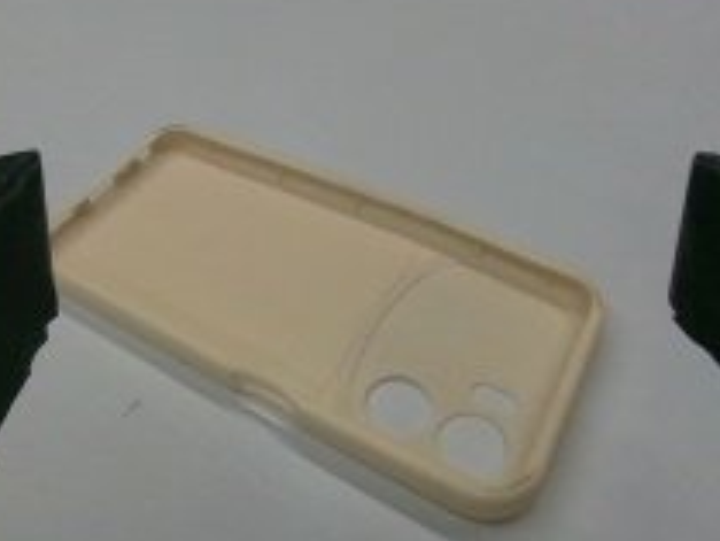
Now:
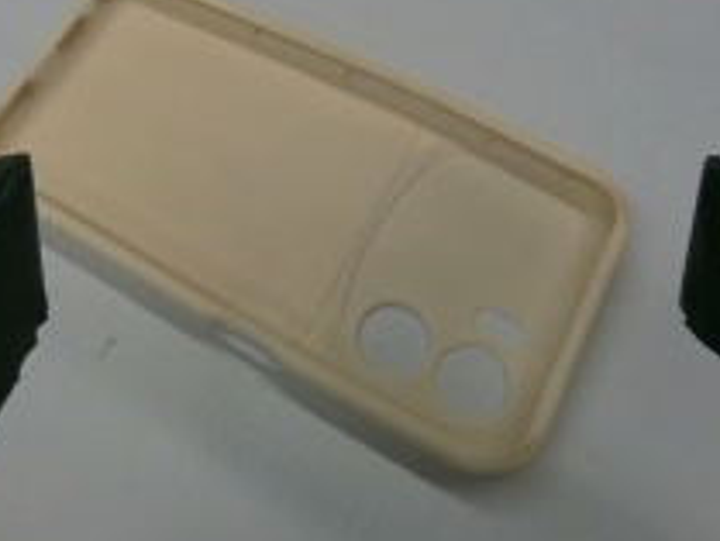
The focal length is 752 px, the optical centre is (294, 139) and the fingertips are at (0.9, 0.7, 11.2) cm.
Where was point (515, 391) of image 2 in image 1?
[512, 450]
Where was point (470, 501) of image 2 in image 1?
out of view
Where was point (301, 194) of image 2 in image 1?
[317, 290]
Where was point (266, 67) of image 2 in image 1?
[291, 200]
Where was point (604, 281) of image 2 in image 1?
[585, 358]
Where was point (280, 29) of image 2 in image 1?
[303, 168]
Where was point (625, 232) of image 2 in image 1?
[600, 316]
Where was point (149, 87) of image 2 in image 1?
[190, 211]
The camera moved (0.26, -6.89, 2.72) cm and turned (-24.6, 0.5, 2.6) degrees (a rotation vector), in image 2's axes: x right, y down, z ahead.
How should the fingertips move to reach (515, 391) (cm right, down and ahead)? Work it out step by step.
Same point in image 1: (512, 450)
Lens distortion: small
With the camera's turn undone = (512, 450) rotated by (24.6, -0.5, -2.6) degrees = (495, 102)
Shift in y = 102 − 391 = -289 px
Pixels from centre = 102 − 139 = -37 px
Depth = (focal length × move down − pixels from centre × move ahead) / shift = (752 × (-6.89) − (-37) × 2.72) / (-289) = (-5181.28 − (-100.64)) / (-289) = -5080.64 / (-289) = 17.6 cm
Right of the camera = (x − centre x) × depth / focal length = (515 − 294) × 17.6 / 752 = 5.2 cm
Down from the camera = (y − centre y) × depth / focal length = (391 − 139) × 17.6 / 752 = 5.9 cm
From the fingertips = (right, down, depth) − fingertips = (5.2, 5.9, 17.6) − (0.9, 0.7, 11.2) = (4.3, 5.2, 6.4) cm
Is that point where the fingertips would close? no
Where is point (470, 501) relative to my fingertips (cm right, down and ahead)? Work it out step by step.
Same point in image 1: out of view, so can't triangulate
Depth by eye ≈ 16.7 cm
Right of the camera = (x − centre x) × depth / focal length = (470 − 294) × 16.7 / 752 = 3.9 cm
Down from the camera = (y − centre y) × depth / focal length = (501 − 139) × 16.7 / 752 = 8.0 cm
From the fingertips = (right, down, depth) − fingertips = (3.9, 8.0, 16.7) − (0.9, 0.7, 11.2) = (3.0, 7.3, 5.5) cm
Is that point where the fingertips would close? no
